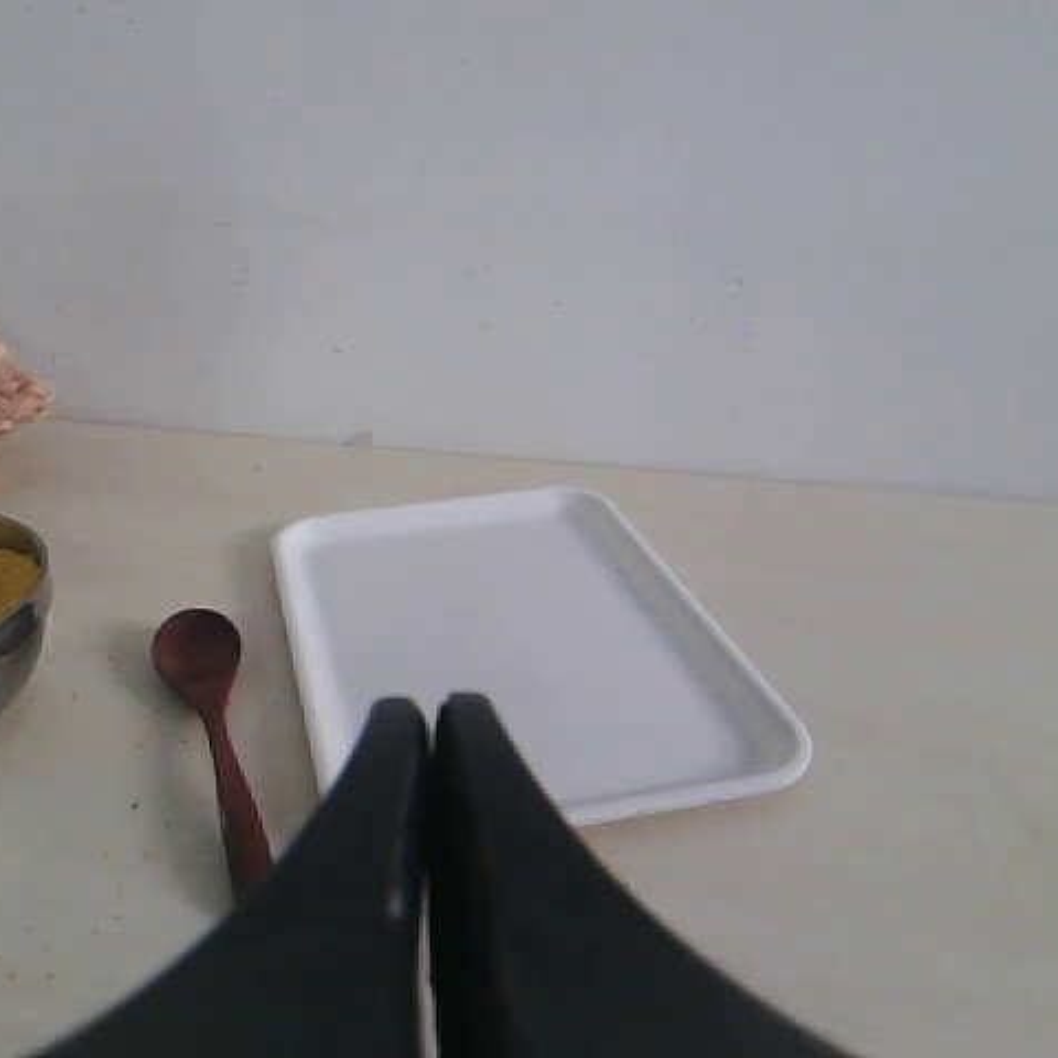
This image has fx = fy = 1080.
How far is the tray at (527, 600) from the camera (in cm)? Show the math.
Physical size ≈ 20.1 cm
Edges: (300, 688), (725, 637)
Apparent size = sqrt((725 - 300)^2 + (688 - 637)^2) = 428 px
Depth = focal length * physical size / apparent size = 1080 * 20.1 / 428 = 50.7 cm
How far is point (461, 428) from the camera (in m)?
0.721
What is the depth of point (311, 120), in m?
0.645
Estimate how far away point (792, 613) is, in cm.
55.0
